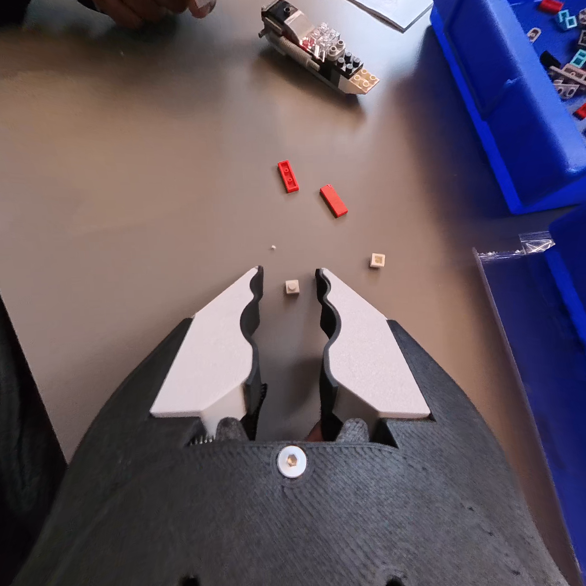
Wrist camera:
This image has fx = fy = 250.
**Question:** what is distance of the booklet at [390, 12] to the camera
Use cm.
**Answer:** 21 cm.

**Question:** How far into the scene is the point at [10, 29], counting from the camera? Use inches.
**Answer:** About 8 in from the camera.

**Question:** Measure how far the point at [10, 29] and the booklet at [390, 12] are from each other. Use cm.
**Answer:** Somewhere around 33 cm.

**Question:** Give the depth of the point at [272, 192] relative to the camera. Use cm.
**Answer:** 17 cm from the camera.

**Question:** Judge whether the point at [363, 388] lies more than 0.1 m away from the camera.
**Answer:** No

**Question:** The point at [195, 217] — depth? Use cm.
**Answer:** That's 17 cm.

